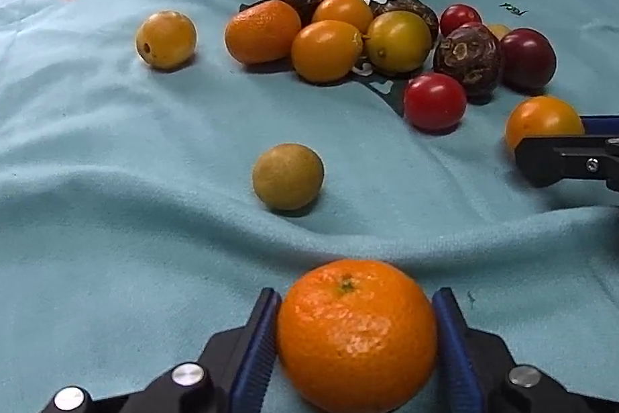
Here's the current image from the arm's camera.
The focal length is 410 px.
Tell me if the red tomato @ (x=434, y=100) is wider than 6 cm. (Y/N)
N
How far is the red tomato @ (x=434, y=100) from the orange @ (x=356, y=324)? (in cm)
12.8 cm
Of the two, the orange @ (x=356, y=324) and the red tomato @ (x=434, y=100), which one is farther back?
The red tomato
